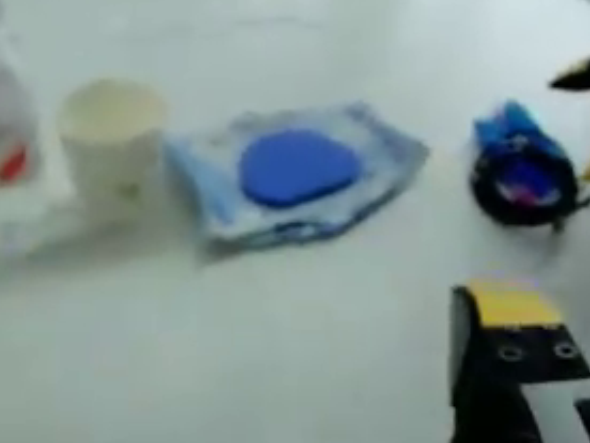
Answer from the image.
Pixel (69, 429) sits 183 millimetres from the camera.
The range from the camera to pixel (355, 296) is 284 millimetres.
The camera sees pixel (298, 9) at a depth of 605 millimetres.
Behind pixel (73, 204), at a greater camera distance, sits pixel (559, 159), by 97 millimetres.
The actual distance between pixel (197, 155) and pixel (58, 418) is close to 203 millimetres.
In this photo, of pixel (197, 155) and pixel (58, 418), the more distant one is pixel (197, 155).
